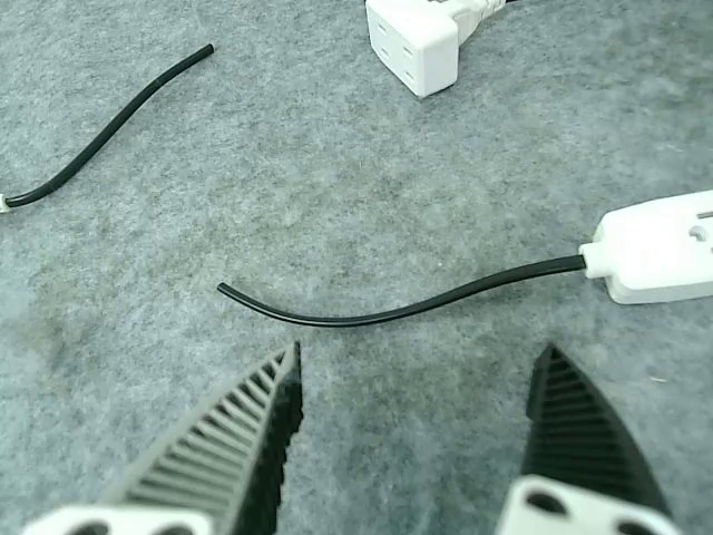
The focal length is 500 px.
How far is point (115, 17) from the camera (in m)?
0.294
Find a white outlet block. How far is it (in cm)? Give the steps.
Position in the image: (656, 244)
Endpoints: (643, 203), (656, 302)
Apparent span = sqrt((656 - 643)**2 + (302 - 203)**2) = 100 px
Actual span ~ 3.1 cm
Distance from the camera = focal length * actual span / apparent span = 500 * 3.1 / 100 = 15.5 cm
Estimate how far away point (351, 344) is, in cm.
17.5
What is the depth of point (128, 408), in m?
0.179
